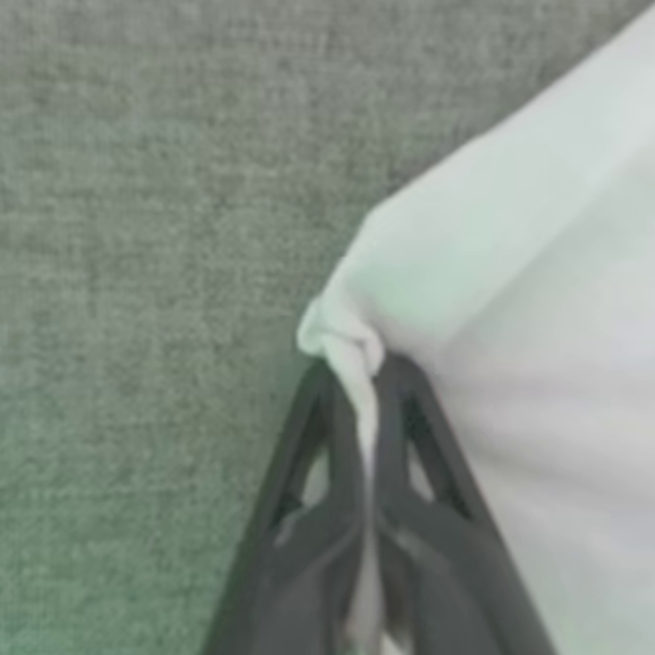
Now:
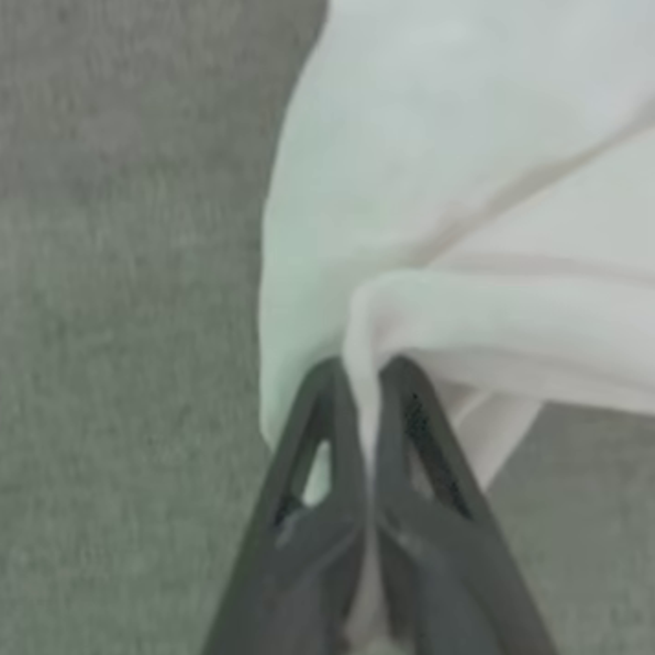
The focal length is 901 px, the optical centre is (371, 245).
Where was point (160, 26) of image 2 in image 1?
[118, 512]
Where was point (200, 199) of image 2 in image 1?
out of view
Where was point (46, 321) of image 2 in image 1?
out of view
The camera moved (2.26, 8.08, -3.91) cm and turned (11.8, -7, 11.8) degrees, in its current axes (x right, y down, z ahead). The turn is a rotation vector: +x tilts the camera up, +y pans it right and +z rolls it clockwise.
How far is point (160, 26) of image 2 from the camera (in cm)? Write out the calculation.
Same point in image 1: (118, 512)
Lens distortion: small
Corrected for the turn = (118, 512) rotated by (-11.8, 7, -11.8) degrees = (298, 760)
Shift in y = 760 − 26 = 734 px
Pixels from centre = 760 − 245 = 515 px
Depth = (focal length × move down − pixels from centre × move ahead) / shift = (901 × 8.08 − 515 × (-3.91)) / 734 = (7280.08 − (-2013.65)) / 734 = 9293.73 / 734 = 12.7 cm
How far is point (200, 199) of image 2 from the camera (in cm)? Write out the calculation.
Same point in image 1: out of view, so can't triangulate
Estimated depth ≈ 12.5 cm
